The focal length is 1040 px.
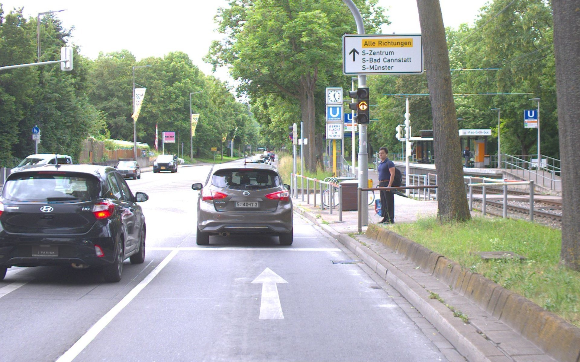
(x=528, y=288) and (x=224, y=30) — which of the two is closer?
(x=528, y=288)

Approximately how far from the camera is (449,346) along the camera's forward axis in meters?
8.65

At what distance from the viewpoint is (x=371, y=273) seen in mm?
14400

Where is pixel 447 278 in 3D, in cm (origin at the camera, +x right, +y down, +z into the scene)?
(183, 116, 1190)

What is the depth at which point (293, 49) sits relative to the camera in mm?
48931

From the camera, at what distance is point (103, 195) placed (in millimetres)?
12837

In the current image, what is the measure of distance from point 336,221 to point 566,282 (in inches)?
629

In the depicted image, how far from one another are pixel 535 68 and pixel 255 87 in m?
16.4

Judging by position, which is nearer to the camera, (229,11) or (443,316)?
(443,316)

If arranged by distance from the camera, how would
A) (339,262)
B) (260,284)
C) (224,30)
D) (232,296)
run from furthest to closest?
(224,30)
(339,262)
(260,284)
(232,296)

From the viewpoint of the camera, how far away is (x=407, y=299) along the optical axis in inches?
458

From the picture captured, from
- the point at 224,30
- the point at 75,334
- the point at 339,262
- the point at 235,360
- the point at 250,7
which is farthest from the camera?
the point at 224,30

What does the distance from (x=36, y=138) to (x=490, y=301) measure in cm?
5784

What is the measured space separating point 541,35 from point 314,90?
13639 mm

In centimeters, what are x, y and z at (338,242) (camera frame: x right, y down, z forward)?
(97, 125, 2003)

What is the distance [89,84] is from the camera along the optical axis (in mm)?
74457

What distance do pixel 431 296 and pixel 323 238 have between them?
997 centimetres

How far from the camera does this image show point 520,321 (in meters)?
8.42

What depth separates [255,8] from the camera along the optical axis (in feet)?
187

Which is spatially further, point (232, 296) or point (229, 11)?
point (229, 11)

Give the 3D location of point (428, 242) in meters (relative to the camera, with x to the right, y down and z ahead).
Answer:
(2.04, 0.94, 15.07)

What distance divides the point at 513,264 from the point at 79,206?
5.20m

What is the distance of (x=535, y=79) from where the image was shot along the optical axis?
6330 cm
